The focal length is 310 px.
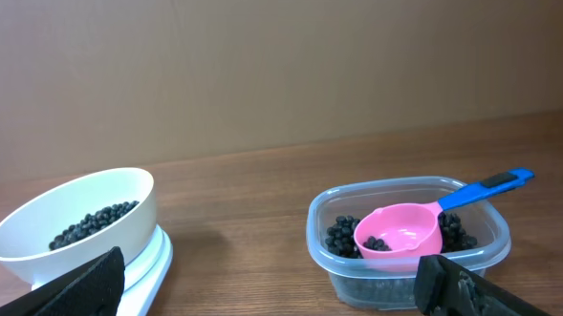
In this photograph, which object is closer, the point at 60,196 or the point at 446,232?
the point at 446,232

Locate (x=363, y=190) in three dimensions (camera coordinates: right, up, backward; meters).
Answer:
(0.086, -0.034, -0.327)

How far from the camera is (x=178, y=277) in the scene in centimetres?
35.6

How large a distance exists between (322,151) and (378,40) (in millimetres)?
219

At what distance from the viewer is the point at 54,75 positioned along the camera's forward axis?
0.61 meters

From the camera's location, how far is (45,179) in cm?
70.8

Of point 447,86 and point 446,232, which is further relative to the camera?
point 447,86

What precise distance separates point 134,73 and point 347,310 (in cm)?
55.7

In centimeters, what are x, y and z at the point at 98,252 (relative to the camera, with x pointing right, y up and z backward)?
(-17.1, -8.8, -28.5)

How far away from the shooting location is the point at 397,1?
1.681 feet

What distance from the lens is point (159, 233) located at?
372 mm

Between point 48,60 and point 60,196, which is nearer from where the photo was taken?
point 60,196

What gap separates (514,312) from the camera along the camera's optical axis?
0.206ft

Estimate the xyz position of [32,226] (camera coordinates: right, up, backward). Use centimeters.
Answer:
(-29.3, -8.1, -35.6)

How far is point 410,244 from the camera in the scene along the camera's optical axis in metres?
0.26

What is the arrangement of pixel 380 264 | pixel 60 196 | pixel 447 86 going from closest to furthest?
pixel 380 264 < pixel 60 196 < pixel 447 86

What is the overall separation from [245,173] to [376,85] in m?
0.29

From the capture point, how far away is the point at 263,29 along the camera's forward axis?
54.5 centimetres

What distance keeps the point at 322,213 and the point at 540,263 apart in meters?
0.21

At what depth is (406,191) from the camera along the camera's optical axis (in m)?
0.32

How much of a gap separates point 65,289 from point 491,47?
2.161 feet

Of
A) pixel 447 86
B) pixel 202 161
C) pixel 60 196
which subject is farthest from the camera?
pixel 202 161

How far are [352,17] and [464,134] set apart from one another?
283 mm
